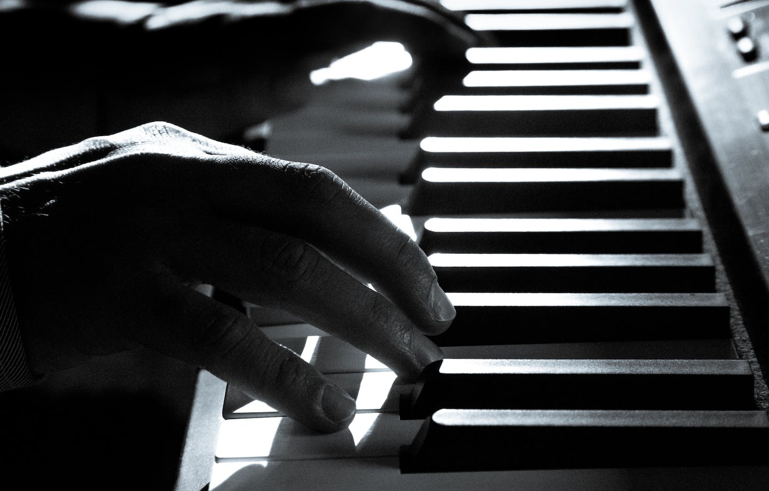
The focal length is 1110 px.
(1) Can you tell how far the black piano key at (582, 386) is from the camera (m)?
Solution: 0.288m
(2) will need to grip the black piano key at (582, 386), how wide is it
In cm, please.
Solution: 1.2cm
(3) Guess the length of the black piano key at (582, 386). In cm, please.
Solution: 9.0cm
